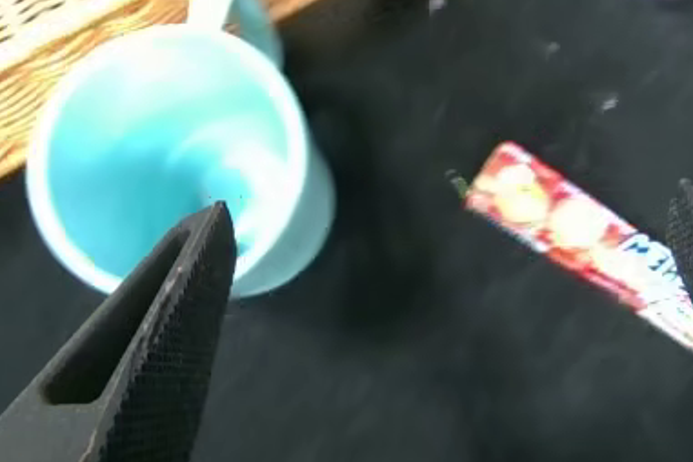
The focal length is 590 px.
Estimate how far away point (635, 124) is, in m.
0.26
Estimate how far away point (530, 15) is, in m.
0.27
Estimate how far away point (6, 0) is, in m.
0.27
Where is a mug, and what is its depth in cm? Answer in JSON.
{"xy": [170, 180], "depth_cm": 24.5}
